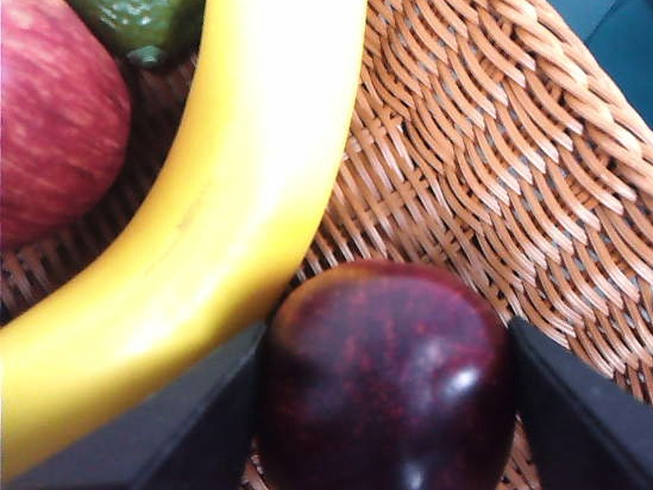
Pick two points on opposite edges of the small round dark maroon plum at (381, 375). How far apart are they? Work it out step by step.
Real size ~ 5.0 cm
Opposite edges: (258, 375), (513, 375)
Apparent size = 513 - 258 = 255 px
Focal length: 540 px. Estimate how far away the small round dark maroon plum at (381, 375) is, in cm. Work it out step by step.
Depth = focal length * real size / apparent size = 540 * 5.0 / 255 = 10.6 cm
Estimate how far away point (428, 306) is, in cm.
10.6
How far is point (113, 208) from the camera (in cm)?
16.5
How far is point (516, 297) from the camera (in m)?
0.168
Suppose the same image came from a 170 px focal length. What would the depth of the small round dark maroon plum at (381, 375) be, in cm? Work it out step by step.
Depth = focal length * real size / apparent size = 170 * 5.0 / 255 = 3.3 cm
